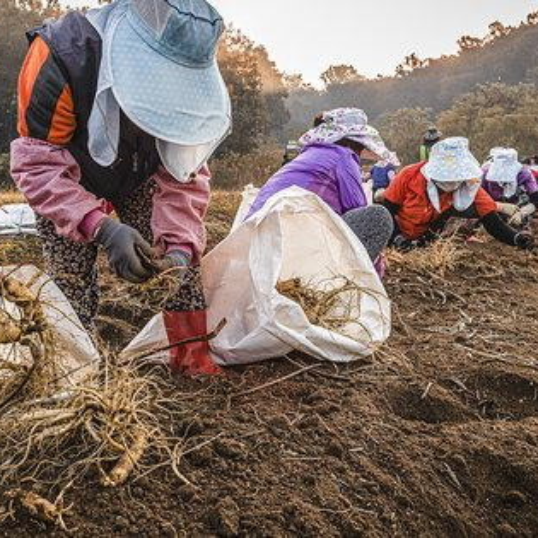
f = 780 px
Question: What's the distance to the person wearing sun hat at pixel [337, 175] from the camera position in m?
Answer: 2.97

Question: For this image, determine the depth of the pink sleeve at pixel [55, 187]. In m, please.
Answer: 1.92

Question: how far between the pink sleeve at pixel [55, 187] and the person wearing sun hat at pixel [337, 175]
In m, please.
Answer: 1.37

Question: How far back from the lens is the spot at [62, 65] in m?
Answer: 1.88

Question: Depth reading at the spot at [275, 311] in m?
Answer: 2.13

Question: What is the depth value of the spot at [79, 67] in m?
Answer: 1.88

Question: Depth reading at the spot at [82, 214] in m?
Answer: 1.91

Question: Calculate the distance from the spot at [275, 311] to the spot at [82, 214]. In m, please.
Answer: 0.59

